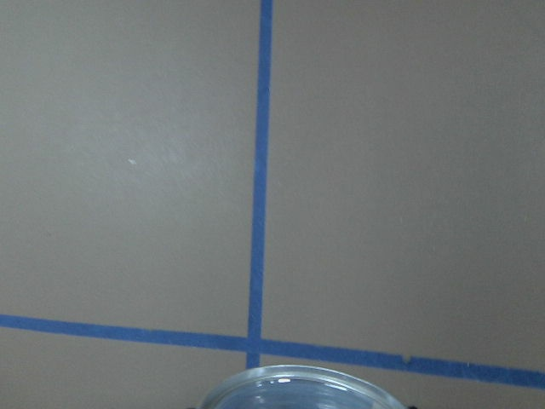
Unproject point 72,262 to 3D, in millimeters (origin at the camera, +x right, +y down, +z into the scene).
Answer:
(-163, 46, 323)

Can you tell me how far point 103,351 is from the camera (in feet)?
1.003

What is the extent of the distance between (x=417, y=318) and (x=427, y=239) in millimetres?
51

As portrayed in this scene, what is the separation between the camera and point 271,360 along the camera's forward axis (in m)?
0.274

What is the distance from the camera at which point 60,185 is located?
13.22 inches

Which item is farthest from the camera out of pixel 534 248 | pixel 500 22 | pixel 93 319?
pixel 93 319

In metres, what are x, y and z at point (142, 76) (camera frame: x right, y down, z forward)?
(-0.109, -0.109, 0.330)

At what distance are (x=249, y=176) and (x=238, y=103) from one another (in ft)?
0.193

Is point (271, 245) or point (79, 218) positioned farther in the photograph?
point (79, 218)

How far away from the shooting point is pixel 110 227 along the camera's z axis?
1.046ft

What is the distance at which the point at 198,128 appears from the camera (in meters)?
0.311

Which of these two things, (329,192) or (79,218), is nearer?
(329,192)

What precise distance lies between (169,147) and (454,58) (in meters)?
0.219

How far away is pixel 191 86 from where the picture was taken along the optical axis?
31.8cm

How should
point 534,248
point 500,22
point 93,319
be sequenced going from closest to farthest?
point 534,248 < point 500,22 < point 93,319

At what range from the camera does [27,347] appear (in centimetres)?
32.3

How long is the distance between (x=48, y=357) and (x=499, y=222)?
0.349m

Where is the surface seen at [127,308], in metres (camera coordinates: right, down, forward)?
(-0.112, 0.079, 0.306)

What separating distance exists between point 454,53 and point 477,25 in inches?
0.94

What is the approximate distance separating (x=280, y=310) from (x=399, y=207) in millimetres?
109

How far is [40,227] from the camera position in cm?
33.5

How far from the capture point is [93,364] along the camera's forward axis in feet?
1.005
